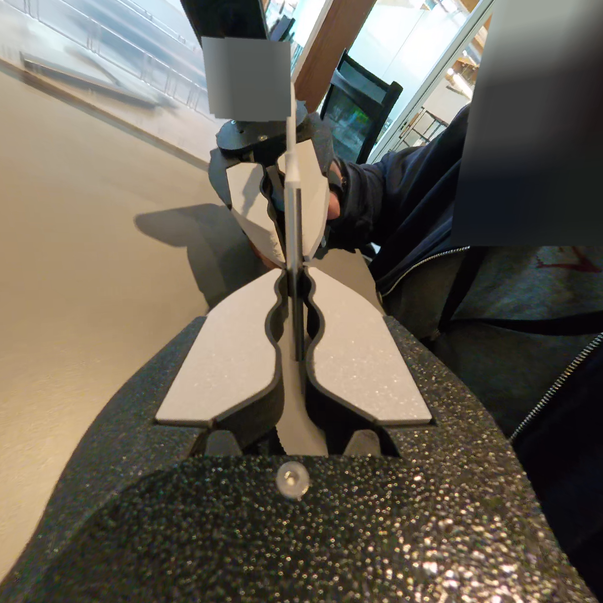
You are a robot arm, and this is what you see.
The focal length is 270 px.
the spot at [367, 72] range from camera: 97 cm
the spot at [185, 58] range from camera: 27 cm
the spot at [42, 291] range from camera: 15 cm
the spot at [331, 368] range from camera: 8 cm
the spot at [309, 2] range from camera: 416 cm
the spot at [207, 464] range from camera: 5 cm
